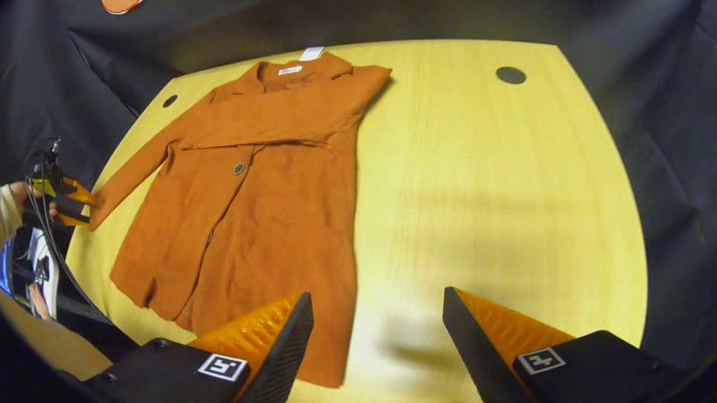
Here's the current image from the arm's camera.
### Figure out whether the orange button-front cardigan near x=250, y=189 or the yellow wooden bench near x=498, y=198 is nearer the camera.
The yellow wooden bench

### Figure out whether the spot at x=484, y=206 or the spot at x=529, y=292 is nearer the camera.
The spot at x=529, y=292

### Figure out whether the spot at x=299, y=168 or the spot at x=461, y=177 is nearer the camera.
The spot at x=461, y=177

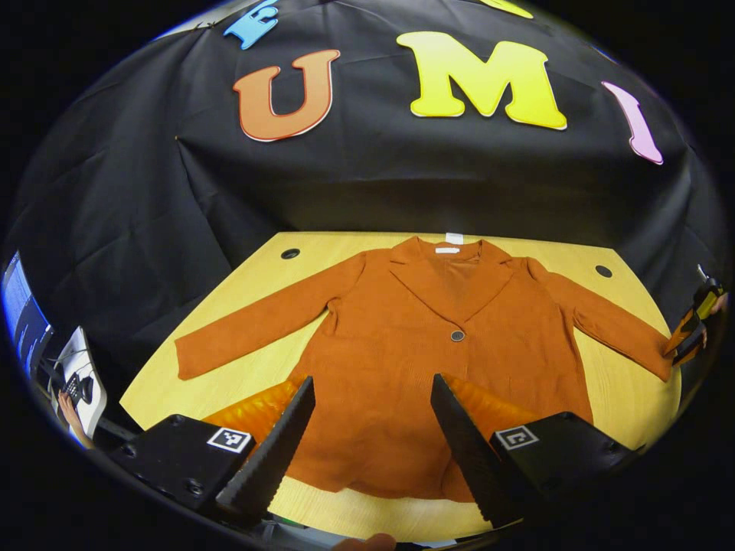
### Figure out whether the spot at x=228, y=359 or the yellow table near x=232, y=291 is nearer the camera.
The spot at x=228, y=359

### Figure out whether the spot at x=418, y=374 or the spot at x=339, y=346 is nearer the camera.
The spot at x=418, y=374

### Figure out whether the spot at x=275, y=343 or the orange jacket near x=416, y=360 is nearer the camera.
The orange jacket near x=416, y=360

